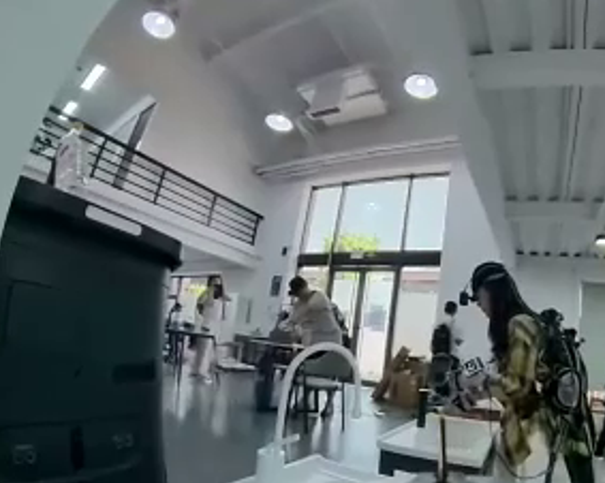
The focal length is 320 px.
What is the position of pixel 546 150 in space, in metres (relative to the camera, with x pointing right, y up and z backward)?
(1.784, 0.821, -2.044)

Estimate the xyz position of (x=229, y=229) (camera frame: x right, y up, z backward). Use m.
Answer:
(-1.335, 0.228, -6.379)

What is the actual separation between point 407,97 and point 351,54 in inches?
44.32

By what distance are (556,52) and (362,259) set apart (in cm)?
464.5

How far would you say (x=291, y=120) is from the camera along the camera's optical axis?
6.229 metres

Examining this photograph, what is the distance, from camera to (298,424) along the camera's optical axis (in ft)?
9.118

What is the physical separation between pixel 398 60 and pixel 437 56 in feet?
11.387

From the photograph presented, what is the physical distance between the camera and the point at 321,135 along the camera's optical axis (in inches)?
251.06

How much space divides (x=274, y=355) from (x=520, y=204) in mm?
3100

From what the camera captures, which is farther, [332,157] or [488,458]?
[332,157]

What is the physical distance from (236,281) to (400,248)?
3.124 meters

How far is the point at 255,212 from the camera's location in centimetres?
682.1

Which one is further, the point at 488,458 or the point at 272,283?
the point at 272,283

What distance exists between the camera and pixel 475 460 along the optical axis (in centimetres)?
78.1

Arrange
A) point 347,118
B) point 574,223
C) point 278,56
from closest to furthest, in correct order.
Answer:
point 574,223 < point 278,56 < point 347,118

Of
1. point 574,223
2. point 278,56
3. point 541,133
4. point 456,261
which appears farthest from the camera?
point 278,56

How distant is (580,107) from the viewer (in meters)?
1.544

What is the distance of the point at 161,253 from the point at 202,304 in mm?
4248

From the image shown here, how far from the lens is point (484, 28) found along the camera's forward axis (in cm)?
146.9

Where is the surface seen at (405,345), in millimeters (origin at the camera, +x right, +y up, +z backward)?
(1567, -1639, -4789)

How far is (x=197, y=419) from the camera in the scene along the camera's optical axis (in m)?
2.724

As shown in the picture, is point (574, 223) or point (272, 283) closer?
point (574, 223)

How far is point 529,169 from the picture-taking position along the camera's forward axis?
7.666 feet
